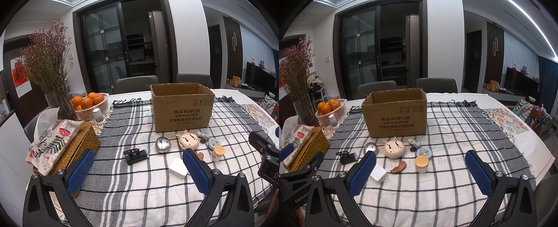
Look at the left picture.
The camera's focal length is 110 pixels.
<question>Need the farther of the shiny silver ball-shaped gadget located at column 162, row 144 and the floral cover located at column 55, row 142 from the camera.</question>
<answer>the shiny silver ball-shaped gadget</answer>
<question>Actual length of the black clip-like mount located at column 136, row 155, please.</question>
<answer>2.7 inches</answer>
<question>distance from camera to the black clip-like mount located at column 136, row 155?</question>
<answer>11.9 inches</answer>
